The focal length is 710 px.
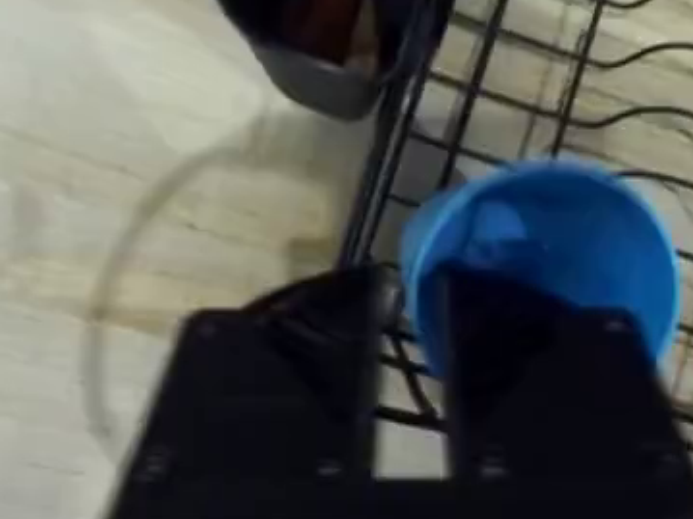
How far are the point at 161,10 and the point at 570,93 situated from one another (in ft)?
0.587

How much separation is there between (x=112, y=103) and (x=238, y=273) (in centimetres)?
8.6

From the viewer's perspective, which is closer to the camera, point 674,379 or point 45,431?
point 45,431

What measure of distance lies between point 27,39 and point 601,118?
0.248 metres

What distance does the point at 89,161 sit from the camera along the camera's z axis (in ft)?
0.964

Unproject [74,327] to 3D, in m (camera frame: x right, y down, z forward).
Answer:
(-0.109, 0.027, 0.298)

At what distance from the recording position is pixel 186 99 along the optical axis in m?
0.296

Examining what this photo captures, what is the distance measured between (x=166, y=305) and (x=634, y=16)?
24.8 centimetres

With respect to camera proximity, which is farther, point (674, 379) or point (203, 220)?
point (674, 379)

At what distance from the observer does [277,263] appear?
305mm

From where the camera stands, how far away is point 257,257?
0.304 m

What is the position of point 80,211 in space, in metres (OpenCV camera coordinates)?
(-0.107, -0.020, 0.295)

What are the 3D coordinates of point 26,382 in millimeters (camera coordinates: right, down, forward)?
(-128, 49, 297)

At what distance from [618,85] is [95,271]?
24.5 cm

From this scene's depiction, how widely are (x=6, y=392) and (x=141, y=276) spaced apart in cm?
6.9

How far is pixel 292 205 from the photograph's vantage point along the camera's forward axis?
11.97 inches

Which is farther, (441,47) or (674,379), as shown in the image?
(674,379)

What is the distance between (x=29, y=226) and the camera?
293 millimetres

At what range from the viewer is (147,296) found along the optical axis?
300 mm

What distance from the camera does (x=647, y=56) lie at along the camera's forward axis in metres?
0.318

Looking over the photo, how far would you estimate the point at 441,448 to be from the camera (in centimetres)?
31.9
